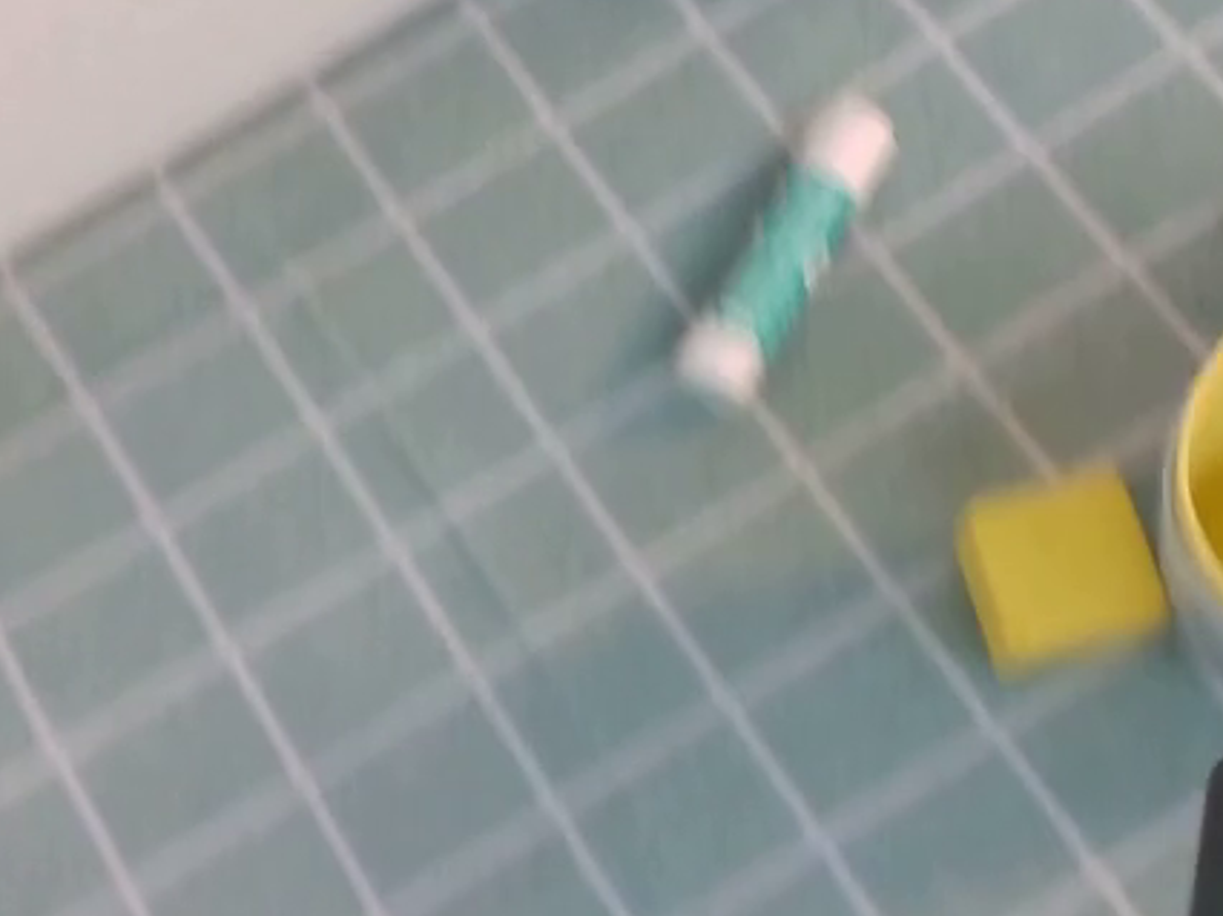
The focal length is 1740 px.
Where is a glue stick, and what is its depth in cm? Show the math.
Pixel: (848, 147)
Endpoints: (704, 393), (872, 105)
Size in the image = sqrt((872 - 704)**2 + (393 - 105)**2) = 333 px
True size ~ 8.8 cm
Depth = focal length * true size / size in the image = 1740 * 8.8 / 333 = 46.0 cm
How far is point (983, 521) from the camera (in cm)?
39.1
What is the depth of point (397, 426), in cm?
45.7
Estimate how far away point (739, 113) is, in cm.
47.7
